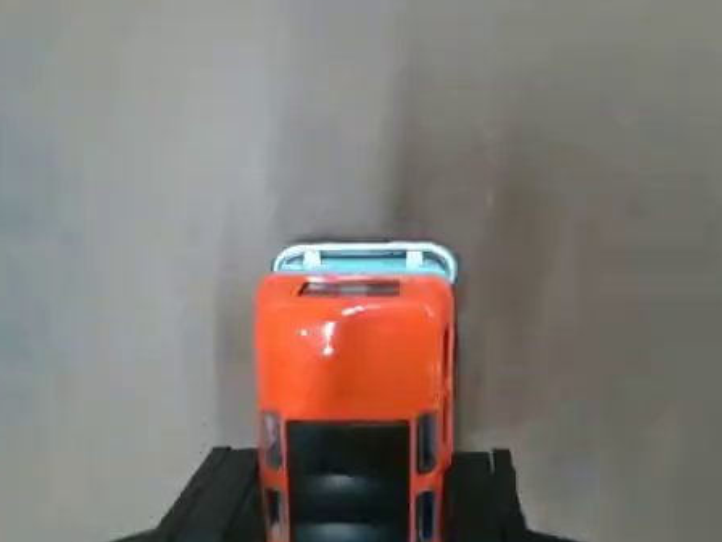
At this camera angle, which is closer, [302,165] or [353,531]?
[353,531]

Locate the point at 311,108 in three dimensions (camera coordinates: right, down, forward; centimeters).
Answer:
(-1.4, -4.6, 17.7)

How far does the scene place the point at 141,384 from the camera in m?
0.194

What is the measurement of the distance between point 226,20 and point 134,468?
5.42 inches

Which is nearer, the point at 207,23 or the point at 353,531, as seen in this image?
the point at 353,531

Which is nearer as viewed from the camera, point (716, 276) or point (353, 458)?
point (353, 458)

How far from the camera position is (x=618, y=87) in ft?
0.557

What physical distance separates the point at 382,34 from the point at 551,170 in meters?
0.061

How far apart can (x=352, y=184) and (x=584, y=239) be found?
6.9cm

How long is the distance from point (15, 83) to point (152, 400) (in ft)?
0.329

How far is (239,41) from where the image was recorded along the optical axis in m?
0.176

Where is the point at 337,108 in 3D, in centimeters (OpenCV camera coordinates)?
(-0.6, -4.6, 17.7)

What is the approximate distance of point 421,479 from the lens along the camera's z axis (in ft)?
0.434

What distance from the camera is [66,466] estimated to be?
20.0cm

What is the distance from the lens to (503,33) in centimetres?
17.0

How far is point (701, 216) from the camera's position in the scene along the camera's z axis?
6.80 inches

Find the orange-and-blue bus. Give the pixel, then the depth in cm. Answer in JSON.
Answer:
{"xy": [356, 400], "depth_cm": 13.1}

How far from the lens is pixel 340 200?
0.181 m
